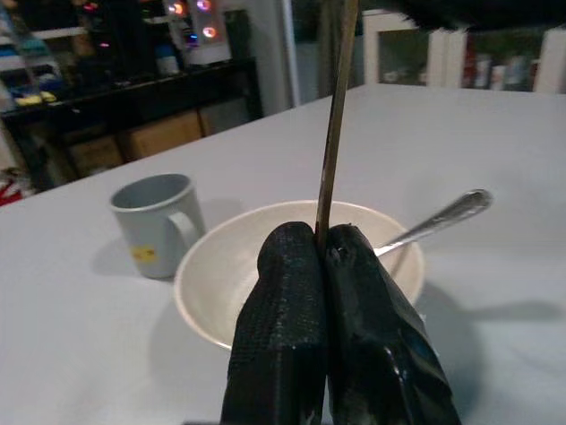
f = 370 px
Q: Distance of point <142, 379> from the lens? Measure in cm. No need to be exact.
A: 25
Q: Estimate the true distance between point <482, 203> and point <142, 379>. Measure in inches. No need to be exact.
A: 10
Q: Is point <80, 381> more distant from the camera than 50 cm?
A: no
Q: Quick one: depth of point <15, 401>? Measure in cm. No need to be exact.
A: 25
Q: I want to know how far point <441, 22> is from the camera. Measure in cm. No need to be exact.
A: 10
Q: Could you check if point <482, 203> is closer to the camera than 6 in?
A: no
